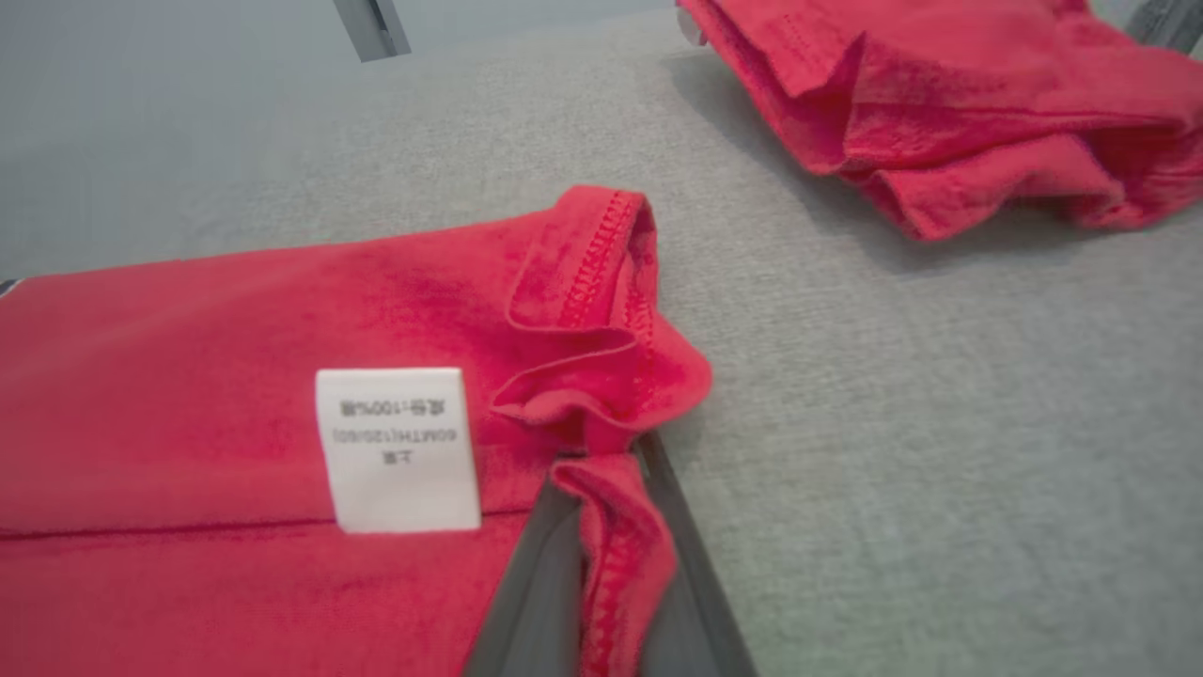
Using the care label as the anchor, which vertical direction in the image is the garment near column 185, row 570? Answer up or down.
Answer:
Down
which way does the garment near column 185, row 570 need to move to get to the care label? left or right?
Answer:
Right
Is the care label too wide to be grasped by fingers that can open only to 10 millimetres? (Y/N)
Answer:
Y
